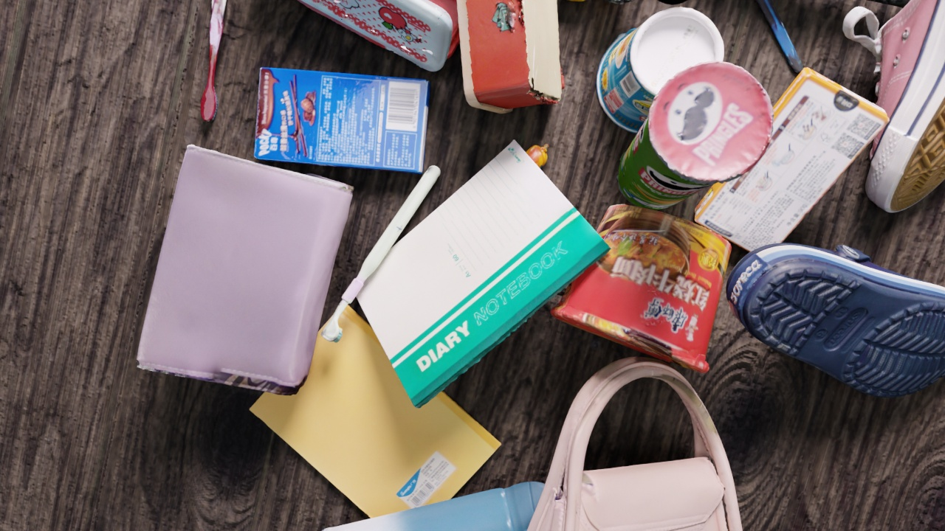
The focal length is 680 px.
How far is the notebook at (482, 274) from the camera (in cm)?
59.3
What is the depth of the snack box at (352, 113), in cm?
63.0
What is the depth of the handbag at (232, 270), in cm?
61.1
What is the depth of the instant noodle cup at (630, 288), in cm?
57.9
